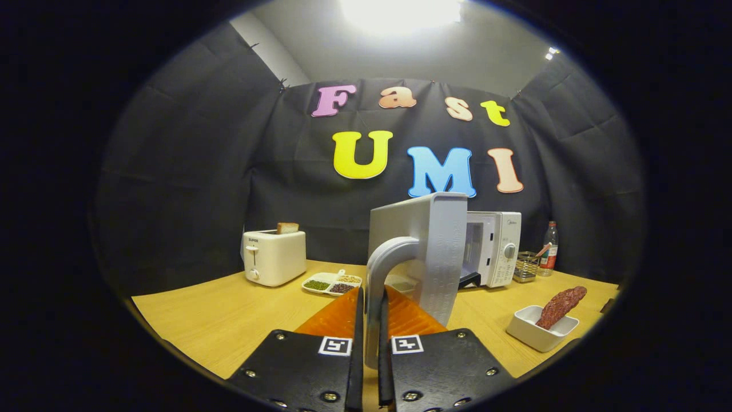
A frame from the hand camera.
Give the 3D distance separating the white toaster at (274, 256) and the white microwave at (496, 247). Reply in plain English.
I'd say 23.0 in.
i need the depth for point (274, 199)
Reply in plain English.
Close to 34.0 in.
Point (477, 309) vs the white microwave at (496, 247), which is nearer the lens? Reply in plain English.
Point (477, 309) is in front.
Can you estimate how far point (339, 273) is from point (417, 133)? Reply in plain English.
My estimate is 33.4 in.
